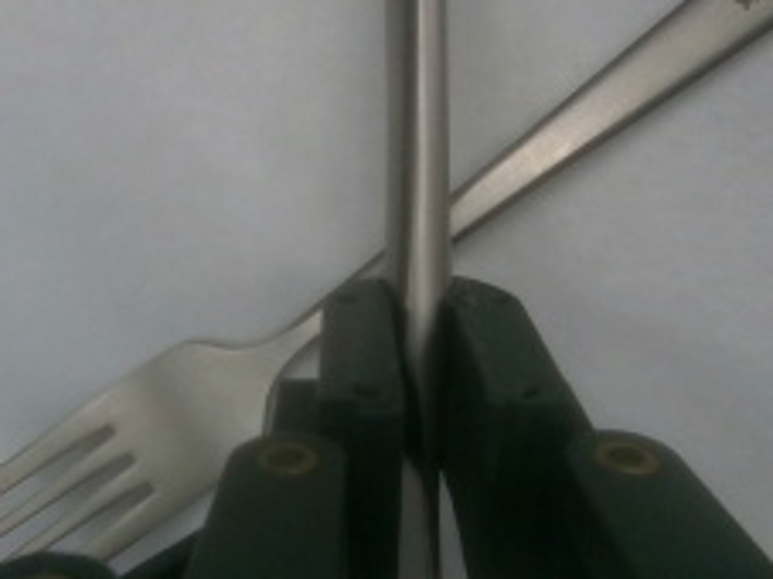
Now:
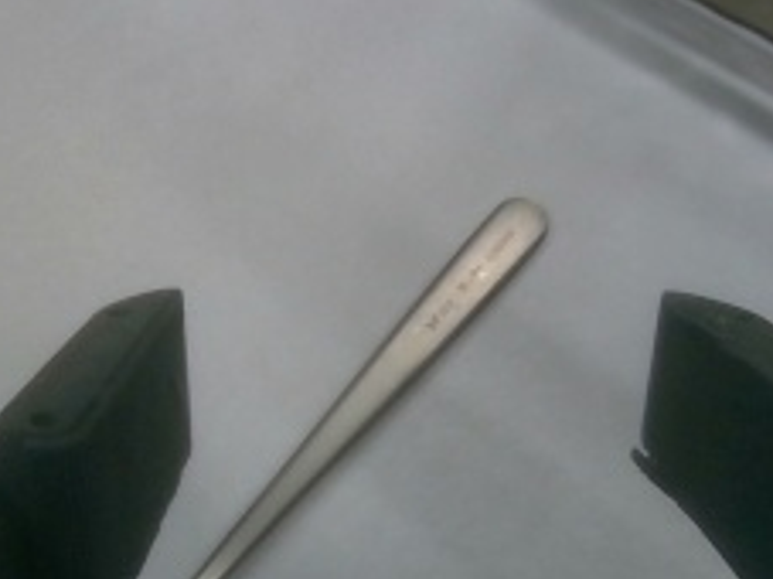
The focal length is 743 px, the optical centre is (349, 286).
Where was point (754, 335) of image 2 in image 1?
on the gripper
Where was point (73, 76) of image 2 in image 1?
out of view
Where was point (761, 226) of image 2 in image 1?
out of view
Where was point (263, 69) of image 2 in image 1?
out of view
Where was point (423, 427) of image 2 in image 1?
[695, 144]
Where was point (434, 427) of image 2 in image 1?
[709, 147]
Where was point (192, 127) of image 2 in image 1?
out of view
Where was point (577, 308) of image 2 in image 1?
out of view
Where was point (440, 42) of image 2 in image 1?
out of view
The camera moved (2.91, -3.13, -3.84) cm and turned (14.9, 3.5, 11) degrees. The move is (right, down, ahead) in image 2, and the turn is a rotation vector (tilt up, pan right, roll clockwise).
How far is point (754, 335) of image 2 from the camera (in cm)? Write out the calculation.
Same point in image 1: it moves with the camera, so can't triangulate
Estimated depth ≈ 8.4 cm
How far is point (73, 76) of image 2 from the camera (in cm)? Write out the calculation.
Same point in image 1: out of view, so can't triangulate
Estimated depth ≈ 19.0 cm
